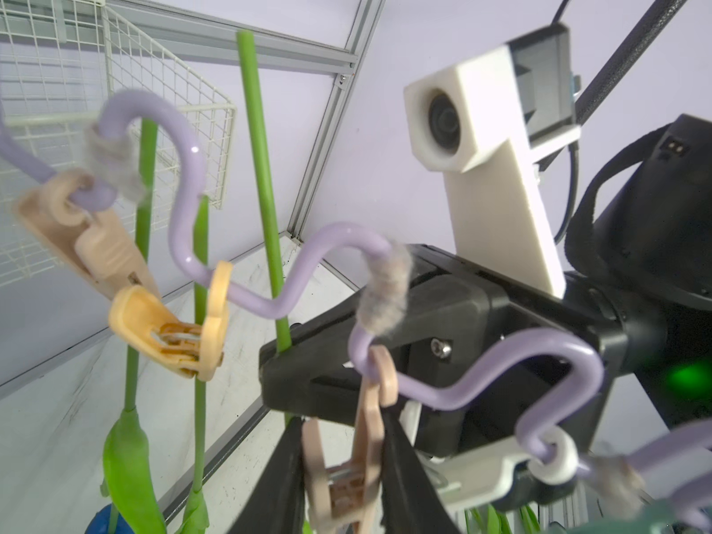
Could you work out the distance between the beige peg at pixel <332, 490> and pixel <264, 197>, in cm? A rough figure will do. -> 8 centimeters.
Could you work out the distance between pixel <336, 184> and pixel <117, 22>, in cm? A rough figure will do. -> 51 centimeters.
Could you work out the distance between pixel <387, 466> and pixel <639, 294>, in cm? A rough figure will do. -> 13 centimeters.
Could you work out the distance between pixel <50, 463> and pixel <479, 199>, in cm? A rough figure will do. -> 50 centimeters.
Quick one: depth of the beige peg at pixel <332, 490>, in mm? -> 78 millimeters.
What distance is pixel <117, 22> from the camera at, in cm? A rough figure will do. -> 22 centimeters.
